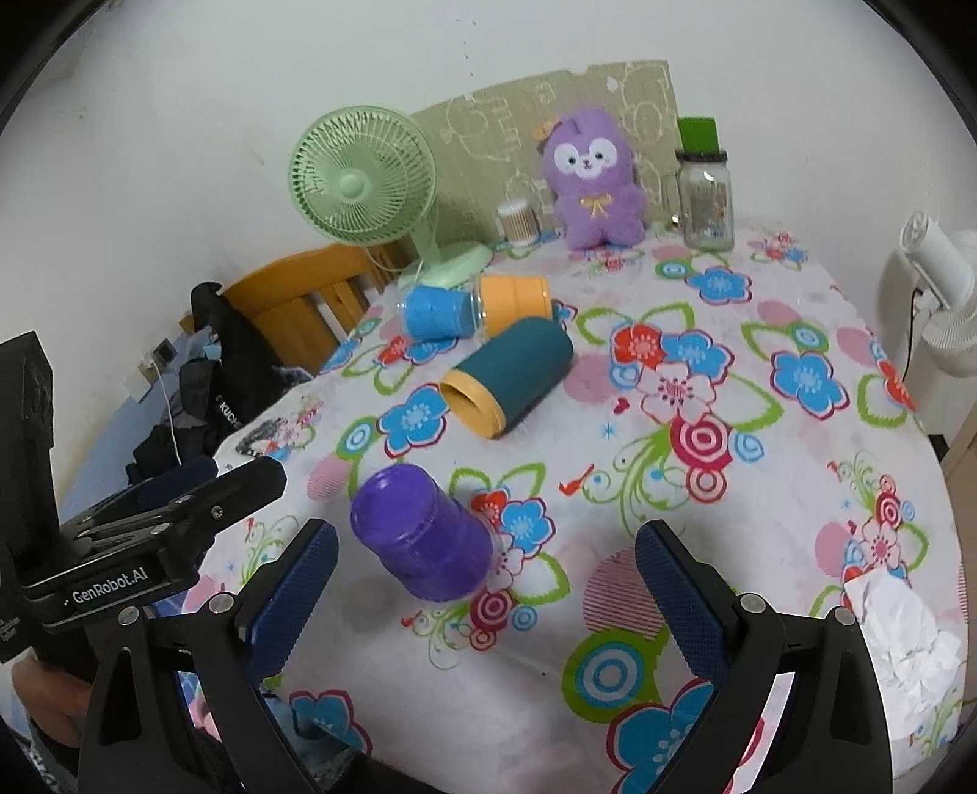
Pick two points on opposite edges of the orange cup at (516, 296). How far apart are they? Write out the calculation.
Physical span ≈ 7.8 cm
Edge pixels: (476, 310), (548, 287)
Apparent span = √((548 - 476)² + (310 - 287)²) = 76 px
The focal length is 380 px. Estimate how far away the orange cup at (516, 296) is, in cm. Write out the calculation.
Depth = focal length · physical span / apparent span = 380 · 7.8 / 76 = 39.0 cm
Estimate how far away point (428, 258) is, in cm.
57.5
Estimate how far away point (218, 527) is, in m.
0.108
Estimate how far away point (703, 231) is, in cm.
39.1
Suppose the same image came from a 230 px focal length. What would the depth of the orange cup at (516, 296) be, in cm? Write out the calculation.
Depth = focal length · physical span / apparent span = 230 · 7.8 / 76 = 23.6 cm
